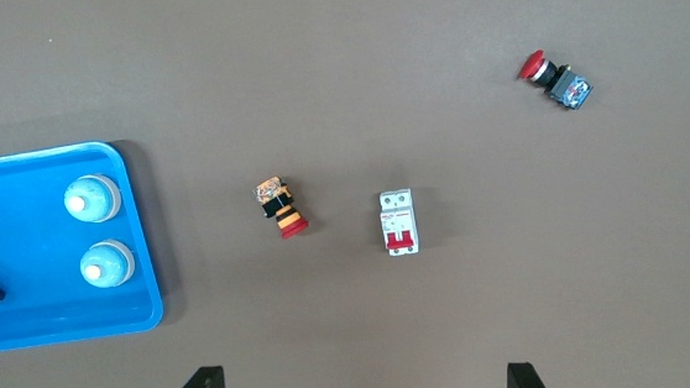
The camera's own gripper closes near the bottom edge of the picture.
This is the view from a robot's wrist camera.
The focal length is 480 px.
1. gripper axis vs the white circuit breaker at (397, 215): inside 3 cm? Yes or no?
Yes
